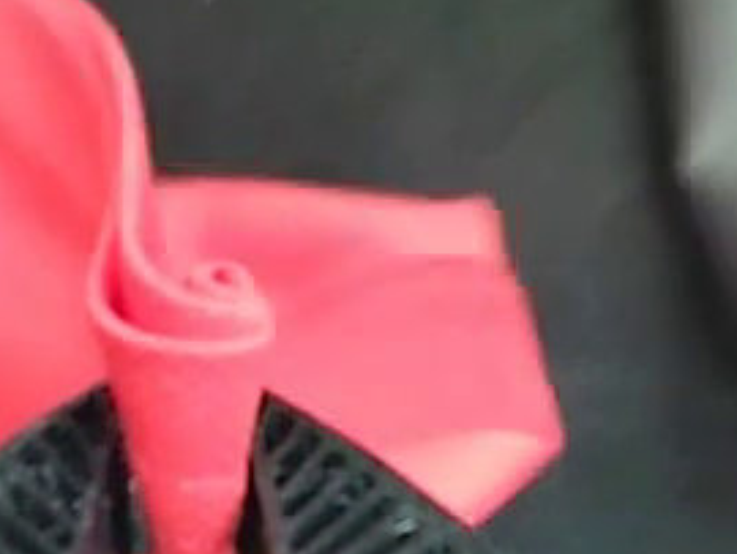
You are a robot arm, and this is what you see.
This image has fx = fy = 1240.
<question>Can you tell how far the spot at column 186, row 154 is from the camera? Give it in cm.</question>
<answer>22.6 cm</answer>
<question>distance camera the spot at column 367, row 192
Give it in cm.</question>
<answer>23.3 cm</answer>
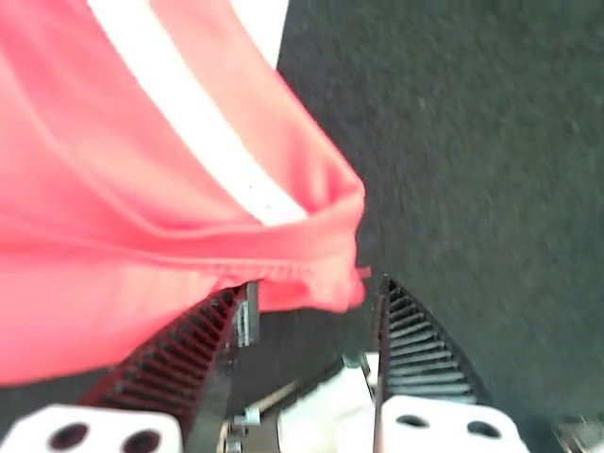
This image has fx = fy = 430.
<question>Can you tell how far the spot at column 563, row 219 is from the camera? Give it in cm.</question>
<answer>15.9 cm</answer>
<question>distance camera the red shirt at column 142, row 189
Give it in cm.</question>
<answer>13.3 cm</answer>
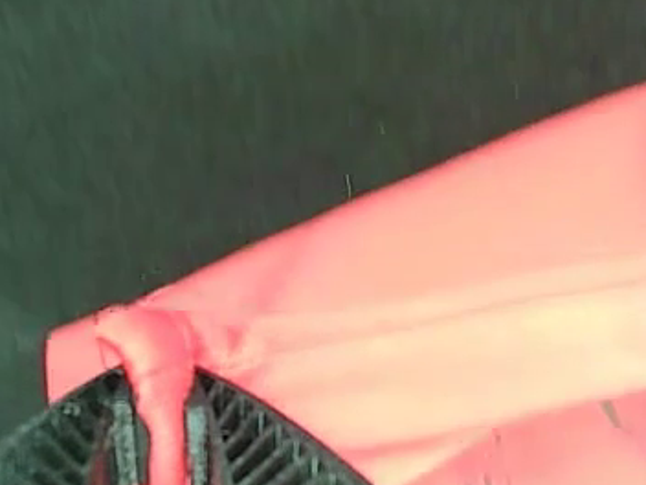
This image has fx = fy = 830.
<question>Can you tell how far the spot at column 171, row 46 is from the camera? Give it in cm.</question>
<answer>18.1 cm</answer>
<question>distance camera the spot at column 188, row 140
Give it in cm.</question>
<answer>18.3 cm</answer>
